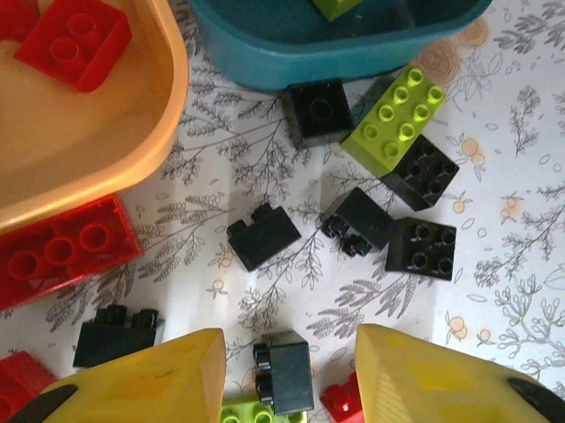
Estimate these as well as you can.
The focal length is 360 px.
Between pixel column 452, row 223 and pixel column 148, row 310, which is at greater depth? Pixel column 452, row 223
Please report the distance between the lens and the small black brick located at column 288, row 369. 16.5 cm
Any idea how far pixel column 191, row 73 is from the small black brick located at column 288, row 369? 17.1 cm
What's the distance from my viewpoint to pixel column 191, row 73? 21.1 cm
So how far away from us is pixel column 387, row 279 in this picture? 21.4 cm
